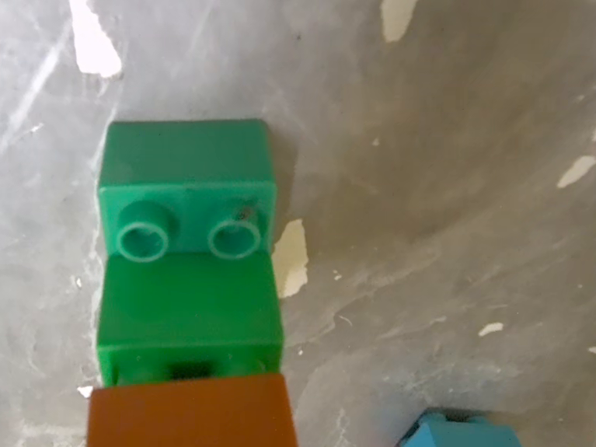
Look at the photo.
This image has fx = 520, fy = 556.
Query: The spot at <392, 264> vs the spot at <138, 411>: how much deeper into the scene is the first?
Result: Approximately 2.4 inches.
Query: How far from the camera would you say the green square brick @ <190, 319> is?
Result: Approximately 3.5 inches.
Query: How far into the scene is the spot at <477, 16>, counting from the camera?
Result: Approximately 3.9 inches.
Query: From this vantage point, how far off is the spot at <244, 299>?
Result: Approximately 3.7 inches.
